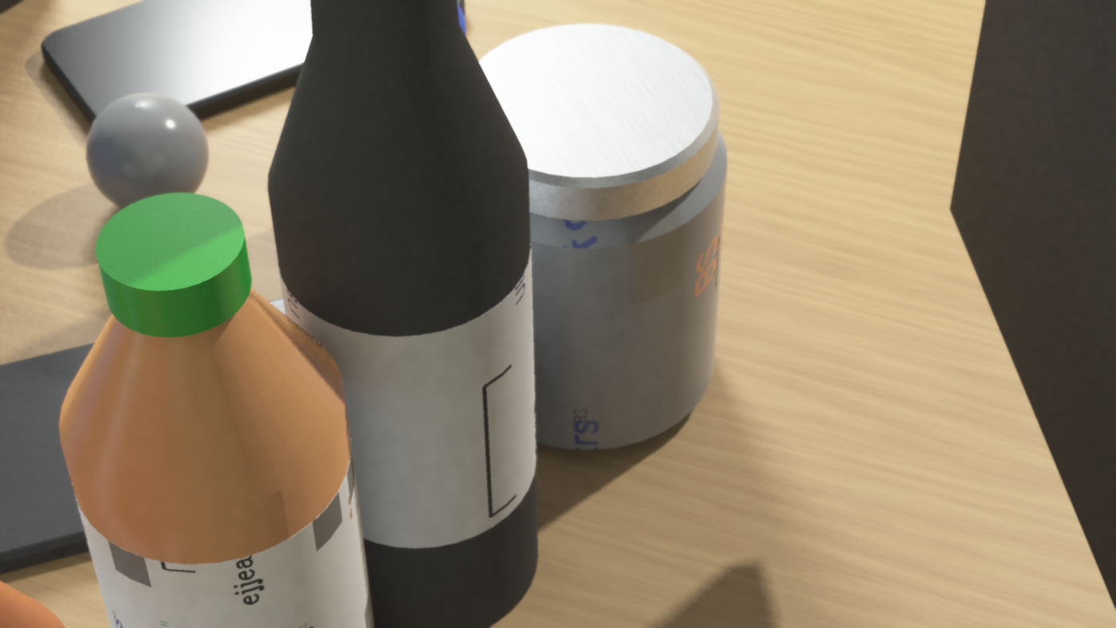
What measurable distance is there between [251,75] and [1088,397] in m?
0.359

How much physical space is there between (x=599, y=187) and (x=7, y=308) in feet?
0.727

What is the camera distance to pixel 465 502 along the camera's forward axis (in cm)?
48.6

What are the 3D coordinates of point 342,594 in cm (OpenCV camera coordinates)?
(-5.0, 6.5, 45.3)

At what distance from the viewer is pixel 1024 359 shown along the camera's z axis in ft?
1.556

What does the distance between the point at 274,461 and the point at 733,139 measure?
305 mm

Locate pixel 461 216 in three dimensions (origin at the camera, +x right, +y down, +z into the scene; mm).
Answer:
(-21, -21, 427)

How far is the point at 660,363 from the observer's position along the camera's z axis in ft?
1.795

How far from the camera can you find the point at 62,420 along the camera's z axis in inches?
16.74

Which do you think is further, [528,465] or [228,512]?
[528,465]

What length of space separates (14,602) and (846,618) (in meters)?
0.236

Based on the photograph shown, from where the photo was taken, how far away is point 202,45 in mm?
704

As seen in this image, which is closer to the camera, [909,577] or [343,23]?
[343,23]

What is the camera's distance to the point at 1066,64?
1.400 ft

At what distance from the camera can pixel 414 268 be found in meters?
0.428

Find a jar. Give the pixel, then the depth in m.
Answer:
(617, 227), 0.510 m

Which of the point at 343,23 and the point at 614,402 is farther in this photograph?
the point at 614,402

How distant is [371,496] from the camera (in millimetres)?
483
